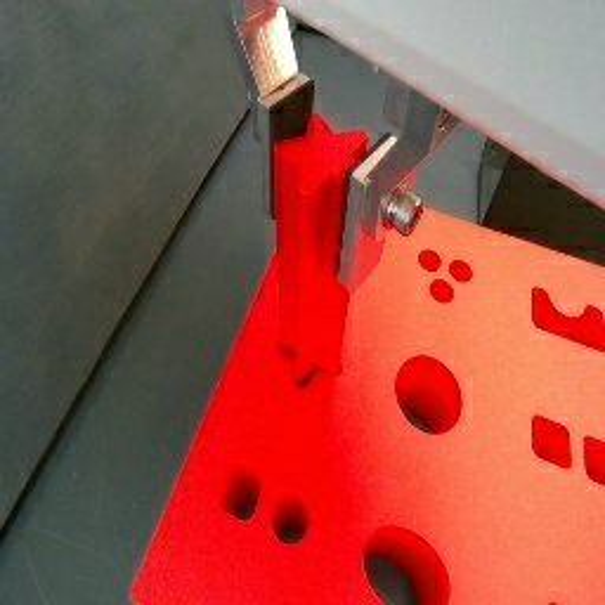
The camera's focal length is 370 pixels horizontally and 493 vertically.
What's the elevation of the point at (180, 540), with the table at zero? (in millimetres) 49
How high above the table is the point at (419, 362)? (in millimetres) 45
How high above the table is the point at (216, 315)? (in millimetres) 0
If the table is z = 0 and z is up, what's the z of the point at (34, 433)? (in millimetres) 15
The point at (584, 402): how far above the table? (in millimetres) 49
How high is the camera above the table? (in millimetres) 226
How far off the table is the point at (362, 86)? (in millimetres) 0
